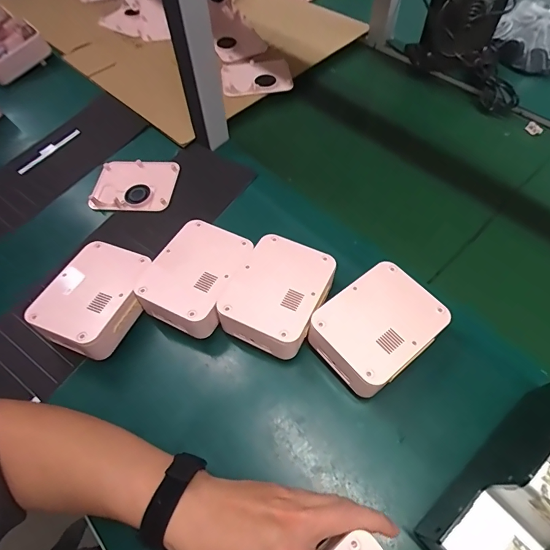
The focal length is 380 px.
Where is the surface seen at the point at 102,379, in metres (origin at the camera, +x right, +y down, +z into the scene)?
(-0.199, 0.120, 0.436)

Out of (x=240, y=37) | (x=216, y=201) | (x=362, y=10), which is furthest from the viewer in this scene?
(x=362, y=10)

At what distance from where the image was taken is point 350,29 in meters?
0.858

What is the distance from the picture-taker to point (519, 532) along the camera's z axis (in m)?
0.276

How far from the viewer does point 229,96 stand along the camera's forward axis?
660 mm

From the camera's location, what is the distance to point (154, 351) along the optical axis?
45.2 centimetres

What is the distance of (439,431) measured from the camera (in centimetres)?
38.4

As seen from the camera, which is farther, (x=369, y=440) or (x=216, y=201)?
(x=216, y=201)

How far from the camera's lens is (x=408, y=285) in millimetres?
420

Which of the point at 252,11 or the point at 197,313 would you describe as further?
the point at 252,11

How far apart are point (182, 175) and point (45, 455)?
414 millimetres

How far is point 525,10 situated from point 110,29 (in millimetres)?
805

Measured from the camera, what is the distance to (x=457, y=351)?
0.433 meters

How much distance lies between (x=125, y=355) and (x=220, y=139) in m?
0.362

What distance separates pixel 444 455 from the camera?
37.2 centimetres

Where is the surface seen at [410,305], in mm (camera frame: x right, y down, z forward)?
(146, 33, 406)

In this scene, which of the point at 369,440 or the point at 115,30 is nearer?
the point at 369,440

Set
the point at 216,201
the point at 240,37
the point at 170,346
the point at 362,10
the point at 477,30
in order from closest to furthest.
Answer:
1. the point at 170,346
2. the point at 216,201
3. the point at 477,30
4. the point at 240,37
5. the point at 362,10

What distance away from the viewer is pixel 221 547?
277mm

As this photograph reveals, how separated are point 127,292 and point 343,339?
0.247 meters

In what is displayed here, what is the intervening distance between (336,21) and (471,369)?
0.791m

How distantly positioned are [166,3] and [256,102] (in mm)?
250

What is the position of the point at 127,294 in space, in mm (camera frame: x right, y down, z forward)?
(-169, 22, 433)
